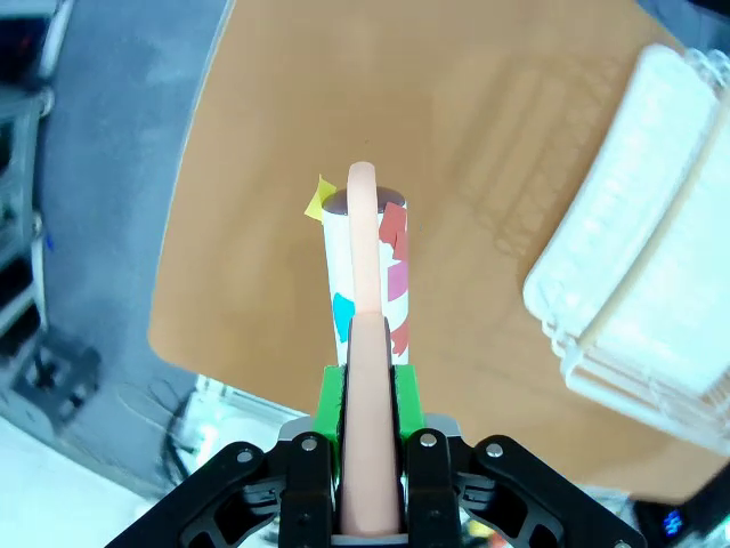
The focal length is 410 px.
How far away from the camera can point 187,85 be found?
1062mm

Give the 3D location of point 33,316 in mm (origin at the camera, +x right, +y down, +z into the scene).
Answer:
(-1474, 159, 1433)

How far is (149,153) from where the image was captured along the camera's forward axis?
3.818ft

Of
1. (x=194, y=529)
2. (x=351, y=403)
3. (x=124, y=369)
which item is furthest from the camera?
(x=124, y=369)

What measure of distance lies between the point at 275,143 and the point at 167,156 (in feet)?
3.325

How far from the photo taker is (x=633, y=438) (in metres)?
0.545

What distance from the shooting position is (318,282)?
1.385 ft

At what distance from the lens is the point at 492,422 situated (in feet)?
1.696

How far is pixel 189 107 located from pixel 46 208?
0.758 meters

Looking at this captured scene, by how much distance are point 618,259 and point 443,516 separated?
1.377 ft

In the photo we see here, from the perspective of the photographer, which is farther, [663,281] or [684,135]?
[663,281]

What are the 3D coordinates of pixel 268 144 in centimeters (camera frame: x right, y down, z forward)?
(-8.6, -12.5, 35.7)

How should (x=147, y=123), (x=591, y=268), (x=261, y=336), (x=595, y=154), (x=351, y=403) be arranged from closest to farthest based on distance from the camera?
(x=351, y=403) → (x=595, y=154) → (x=591, y=268) → (x=261, y=336) → (x=147, y=123)

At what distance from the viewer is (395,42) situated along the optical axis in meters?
0.313

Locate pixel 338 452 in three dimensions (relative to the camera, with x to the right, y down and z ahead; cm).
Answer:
(-0.7, 4.8, 11.0)

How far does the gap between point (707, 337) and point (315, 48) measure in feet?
2.031

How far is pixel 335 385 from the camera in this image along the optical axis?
133mm

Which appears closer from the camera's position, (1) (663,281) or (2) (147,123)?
(1) (663,281)

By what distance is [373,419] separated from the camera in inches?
4.58

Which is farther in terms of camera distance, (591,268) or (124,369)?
(124,369)

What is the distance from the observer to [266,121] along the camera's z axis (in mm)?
347

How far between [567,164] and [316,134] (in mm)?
240

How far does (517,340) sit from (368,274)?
354mm
